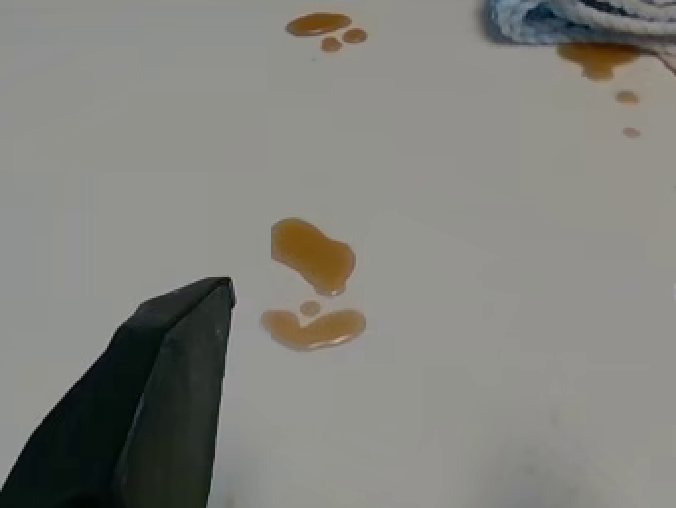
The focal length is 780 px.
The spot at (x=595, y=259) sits 24 cm from the camera.
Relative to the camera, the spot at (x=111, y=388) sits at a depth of 9 cm.
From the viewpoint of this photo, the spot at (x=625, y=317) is 22 cm away.
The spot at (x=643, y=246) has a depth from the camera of 24 cm.
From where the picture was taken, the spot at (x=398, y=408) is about 20 cm away.
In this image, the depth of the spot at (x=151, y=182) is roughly 27 cm.
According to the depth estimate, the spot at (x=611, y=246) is 24 cm from the camera.
